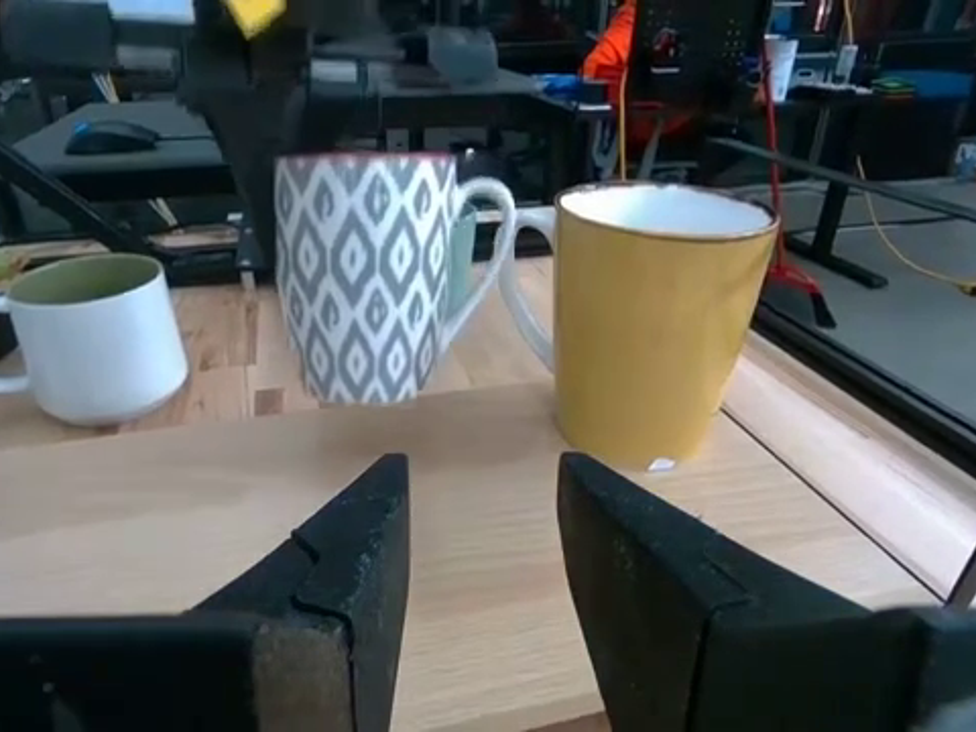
Work out how far left or right the yellow mug at column 659, row 316 is from the claw. [cm]
My estimate is 8.2 centimetres to the right.
How far does the arm still need to advance before the fingertips are even with the yellow mug at column 659, row 316 in cm?
Estimated 16.2 centimetres.
